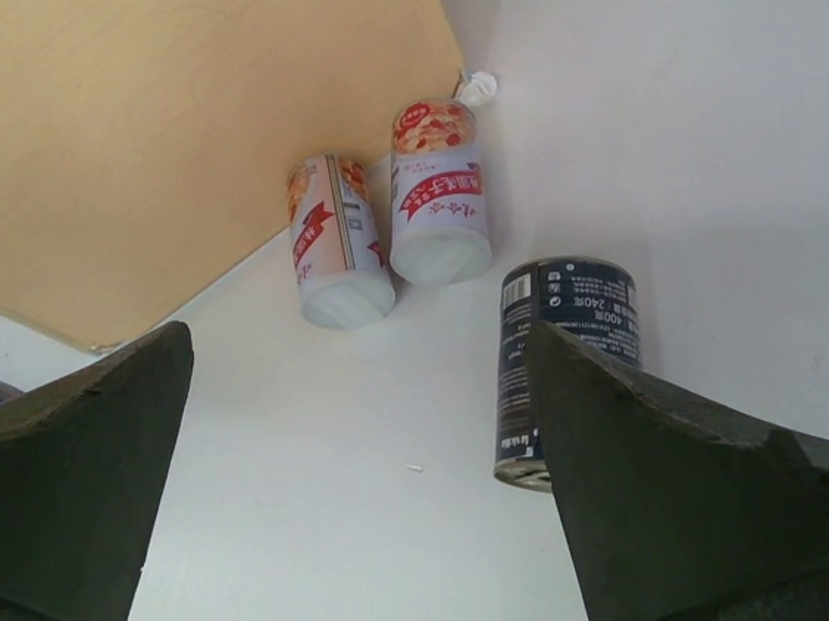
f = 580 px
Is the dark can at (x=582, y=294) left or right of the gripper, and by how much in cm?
The lateral shift required before the jaws line up with the dark can at (x=582, y=294) is 11.2 centimetres right.
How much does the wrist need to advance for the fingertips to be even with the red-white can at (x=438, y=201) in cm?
Measured along the approach axis, the fingertips are short of the red-white can at (x=438, y=201) by 18.1 centimetres.
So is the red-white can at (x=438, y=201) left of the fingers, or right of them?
The lateral correction needed for the red-white can at (x=438, y=201) is to the right.
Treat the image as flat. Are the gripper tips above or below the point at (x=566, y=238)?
In the image, the gripper tips are below the point at (x=566, y=238).
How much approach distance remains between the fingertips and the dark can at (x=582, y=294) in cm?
To be level with the dark can at (x=582, y=294), the gripper must still advance 8.9 centimetres.
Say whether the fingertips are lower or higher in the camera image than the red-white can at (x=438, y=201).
The fingertips are lower in the camera image.
